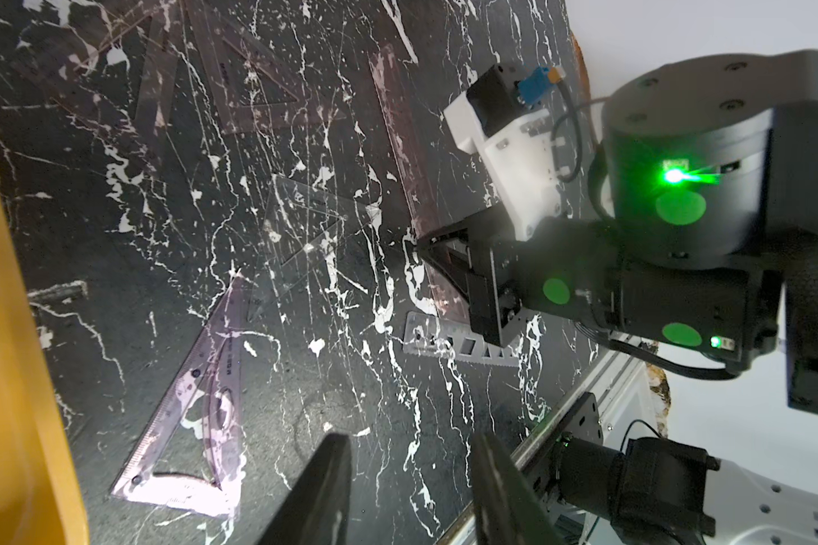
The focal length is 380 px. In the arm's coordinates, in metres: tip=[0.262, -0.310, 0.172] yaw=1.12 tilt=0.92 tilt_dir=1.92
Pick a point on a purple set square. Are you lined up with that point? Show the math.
Purple set square: at (192, 411)
Where the gripper would land if lowered vertically: (222, 365)
Offset right in the image: about -0.013 m
Offset up in the image: about -0.021 m
Image right, in the arm's axes = (cos(yaw), sin(yaw)) = (cos(1.12), sin(1.12)) = (0.436, 0.900)
Image up, in the arm's axes = (-sin(yaw), cos(yaw)) = (-0.900, 0.436)
Move = offset right * image right + offset up * image up = -0.013 * (0.436, 0.900) + (-0.021) * (-0.900, 0.436) = (0.013, -0.021) m
New position = tip + move = (0.262, -0.310) + (0.013, -0.021) = (0.275, -0.331) m
Length of the move = sqrt(0.013^2 + (-0.021)^2) = 0.025 m
Lined up (within 0.02 m)? 0.025 >= 0.02, so no
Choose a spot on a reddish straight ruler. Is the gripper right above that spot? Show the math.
Reddish straight ruler: at (402, 132)
Where the gripper would land if lowered vertically: (222, 365)
Offset right in the image: about 0.130 m
Offset up in the image: about 0.164 m
Image right, in the arm's axes = (cos(yaw), sin(yaw)) = (cos(1.12), sin(1.12)) = (0.436, 0.900)
Image up, in the arm's axes = (-sin(yaw), cos(yaw)) = (-0.900, 0.436)
Move = offset right * image right + offset up * image up = 0.130 * (0.436, 0.900) + 0.164 * (-0.900, 0.436) = (-0.091, 0.189) m
New position = tip + move = (0.262, -0.310) + (-0.091, 0.189) = (0.171, -0.121) m
Length of the move = sqrt((-0.091)^2 + 0.189^2) = 0.210 m
Lined up (within 0.02 m)? 0.210 >= 0.02, so no
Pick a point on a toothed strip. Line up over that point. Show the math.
Toothed strip: at (449, 343)
Where the gripper would land if lowered vertically: (222, 365)
Offset right in the image: about 0.183 m
Offset up in the image: about -0.002 m
Image right, in the arm's axes = (cos(yaw), sin(yaw)) = (cos(1.12), sin(1.12)) = (0.436, 0.900)
Image up, in the arm's axes = (-sin(yaw), cos(yaw)) = (-0.900, 0.436)
Move = offset right * image right + offset up * image up = 0.183 * (0.436, 0.900) + (-0.002) * (-0.900, 0.436) = (0.082, 0.164) m
New position = tip + move = (0.262, -0.310) + (0.082, 0.164) = (0.344, -0.146) m
Length of the move = sqrt(0.082^2 + 0.164^2) = 0.183 m
Lined up before the move (within 0.02 m)? 0.183 >= 0.02, so no
